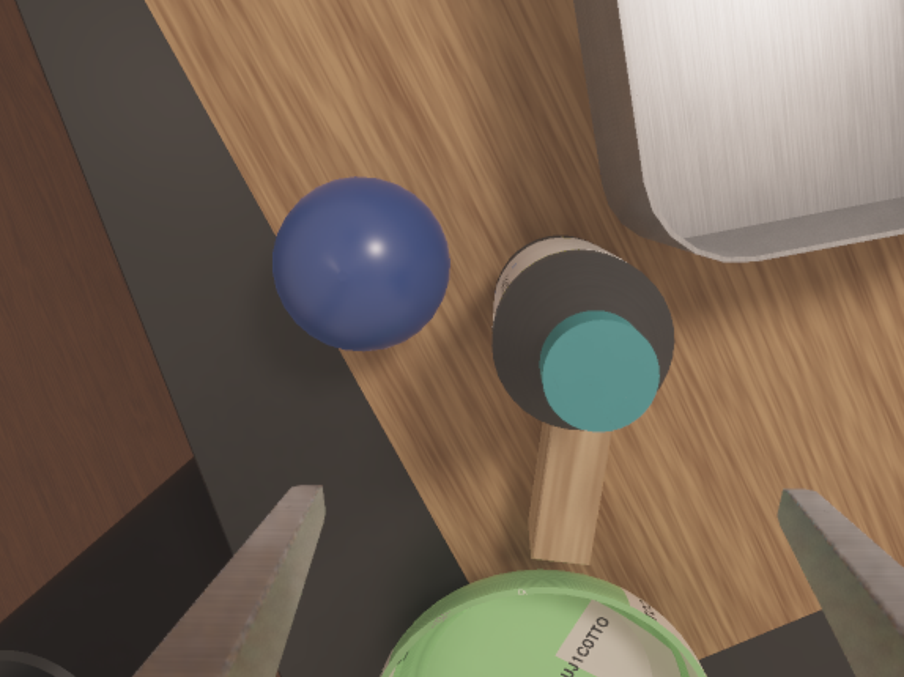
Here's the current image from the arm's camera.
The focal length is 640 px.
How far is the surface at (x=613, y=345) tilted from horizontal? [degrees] about 0°
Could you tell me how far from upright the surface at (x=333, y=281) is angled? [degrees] about 82°
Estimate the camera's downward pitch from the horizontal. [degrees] about 76°
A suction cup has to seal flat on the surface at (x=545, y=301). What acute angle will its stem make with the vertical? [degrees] about 57°
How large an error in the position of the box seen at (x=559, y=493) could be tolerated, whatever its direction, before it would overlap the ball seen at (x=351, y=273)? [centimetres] about 6.4 centimeters
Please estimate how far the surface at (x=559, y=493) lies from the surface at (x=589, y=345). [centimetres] about 12.1 centimeters
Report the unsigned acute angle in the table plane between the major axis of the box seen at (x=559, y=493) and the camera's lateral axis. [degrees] about 84°
